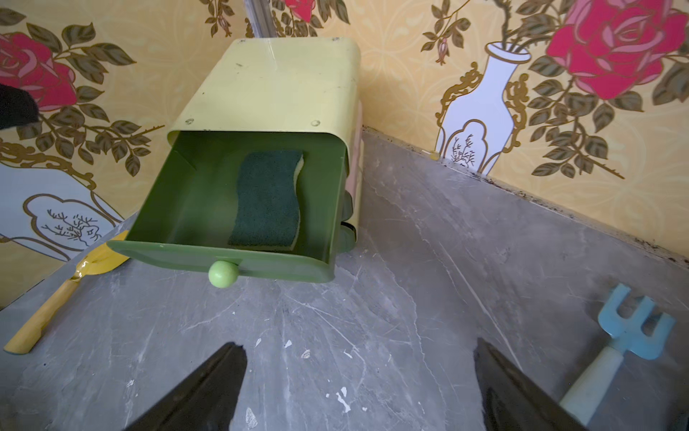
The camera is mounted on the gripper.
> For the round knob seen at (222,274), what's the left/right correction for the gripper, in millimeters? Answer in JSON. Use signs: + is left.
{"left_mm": 113}
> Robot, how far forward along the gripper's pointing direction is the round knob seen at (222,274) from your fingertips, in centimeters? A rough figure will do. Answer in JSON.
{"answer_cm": 10}
